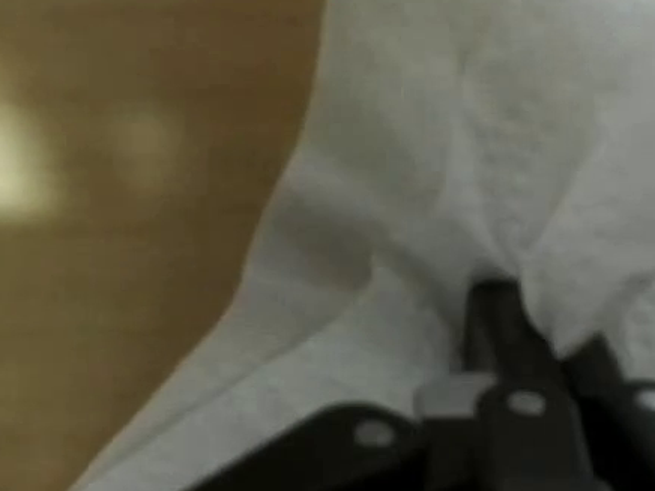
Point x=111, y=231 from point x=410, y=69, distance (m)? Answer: ~0.051 m.
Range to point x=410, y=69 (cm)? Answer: ~16.1 cm.
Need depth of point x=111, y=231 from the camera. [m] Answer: ~0.168 m.
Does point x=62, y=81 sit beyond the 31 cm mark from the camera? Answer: No.
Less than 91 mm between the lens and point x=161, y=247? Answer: No.
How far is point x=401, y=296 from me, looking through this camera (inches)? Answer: ~6.6 in.
